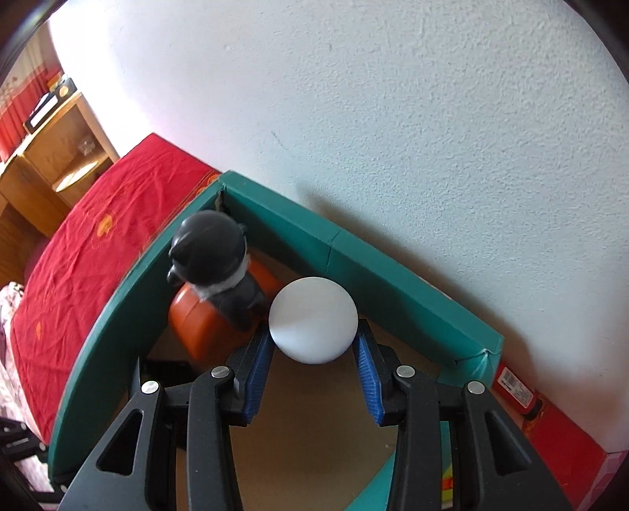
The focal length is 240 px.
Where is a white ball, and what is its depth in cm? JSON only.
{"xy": [313, 320], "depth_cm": 10.3}
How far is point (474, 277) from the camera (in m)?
0.106
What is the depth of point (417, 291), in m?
0.104
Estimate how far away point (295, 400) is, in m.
0.127
